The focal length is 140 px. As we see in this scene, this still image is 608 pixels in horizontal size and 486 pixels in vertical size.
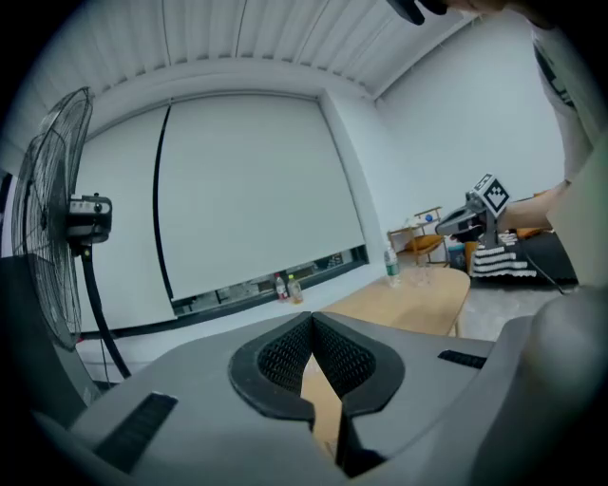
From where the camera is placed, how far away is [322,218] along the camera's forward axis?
4.097ft

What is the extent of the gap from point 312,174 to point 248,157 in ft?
1.89

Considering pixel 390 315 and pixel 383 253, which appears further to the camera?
pixel 383 253

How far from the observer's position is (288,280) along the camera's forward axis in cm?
107.3

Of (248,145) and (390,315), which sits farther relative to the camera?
(248,145)

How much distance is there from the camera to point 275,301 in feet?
3.58

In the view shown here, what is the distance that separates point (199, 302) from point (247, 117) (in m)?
1.66

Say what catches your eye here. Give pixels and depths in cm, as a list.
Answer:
- tabletop (408, 303): 48.1 cm

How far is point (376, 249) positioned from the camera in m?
1.36

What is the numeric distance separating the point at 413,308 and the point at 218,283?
1.10 m

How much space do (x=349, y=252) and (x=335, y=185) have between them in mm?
764

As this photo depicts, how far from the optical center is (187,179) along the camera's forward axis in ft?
2.75

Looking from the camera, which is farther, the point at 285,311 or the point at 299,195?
the point at 299,195

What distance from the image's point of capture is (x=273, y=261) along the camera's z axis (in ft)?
3.43

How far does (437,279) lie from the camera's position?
55.1 cm

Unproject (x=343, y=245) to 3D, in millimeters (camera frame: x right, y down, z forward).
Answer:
(328, 24, 1309)

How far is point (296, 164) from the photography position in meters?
1.20

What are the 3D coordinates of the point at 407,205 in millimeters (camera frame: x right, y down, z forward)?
(1187, -448, 1499)
